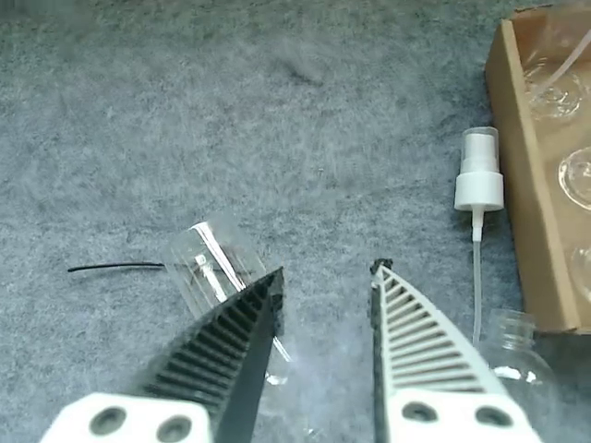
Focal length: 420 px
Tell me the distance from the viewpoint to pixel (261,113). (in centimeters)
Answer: 25.7 centimeters
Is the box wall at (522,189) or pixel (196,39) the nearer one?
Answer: The box wall at (522,189)
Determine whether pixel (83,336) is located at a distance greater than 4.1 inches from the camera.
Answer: Yes
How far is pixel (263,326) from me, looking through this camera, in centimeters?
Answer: 11.8 centimeters
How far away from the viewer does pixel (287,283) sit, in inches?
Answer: 8.9 inches
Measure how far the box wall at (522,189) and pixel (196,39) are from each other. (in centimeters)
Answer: 22.0 centimeters
